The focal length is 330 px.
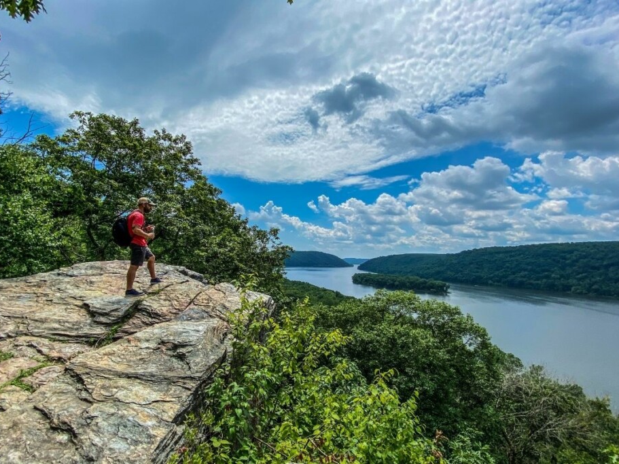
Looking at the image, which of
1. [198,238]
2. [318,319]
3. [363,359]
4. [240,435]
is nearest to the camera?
[240,435]

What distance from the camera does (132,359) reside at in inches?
188

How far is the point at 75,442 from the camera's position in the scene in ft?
11.0

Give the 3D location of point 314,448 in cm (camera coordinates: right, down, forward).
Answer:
(6, 263, 404)

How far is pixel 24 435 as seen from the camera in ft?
11.0

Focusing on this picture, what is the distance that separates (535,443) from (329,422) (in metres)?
24.1

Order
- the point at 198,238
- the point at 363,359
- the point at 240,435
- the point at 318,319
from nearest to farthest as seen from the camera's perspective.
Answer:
the point at 240,435 < the point at 198,238 < the point at 363,359 < the point at 318,319

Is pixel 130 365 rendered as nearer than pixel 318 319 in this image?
Yes

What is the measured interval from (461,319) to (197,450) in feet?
71.3

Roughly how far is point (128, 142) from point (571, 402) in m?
35.2

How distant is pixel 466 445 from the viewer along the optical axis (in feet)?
32.3

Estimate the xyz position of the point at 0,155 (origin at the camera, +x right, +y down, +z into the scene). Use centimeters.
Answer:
(-1048, -260, 1085)

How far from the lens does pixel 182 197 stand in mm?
18308

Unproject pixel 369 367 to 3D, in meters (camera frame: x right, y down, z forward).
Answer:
(3.53, 8.12, 20.03)

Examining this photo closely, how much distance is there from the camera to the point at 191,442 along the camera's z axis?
3914 millimetres

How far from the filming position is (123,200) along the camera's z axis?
16.9 m

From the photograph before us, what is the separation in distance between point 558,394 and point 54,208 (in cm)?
3365

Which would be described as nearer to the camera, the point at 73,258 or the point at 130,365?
the point at 130,365

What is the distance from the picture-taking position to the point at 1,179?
1074cm

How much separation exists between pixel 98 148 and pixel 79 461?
18.2m

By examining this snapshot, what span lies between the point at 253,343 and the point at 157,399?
59.7 inches

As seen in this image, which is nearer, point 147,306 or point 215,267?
point 147,306

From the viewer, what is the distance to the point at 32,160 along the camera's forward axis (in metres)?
12.3
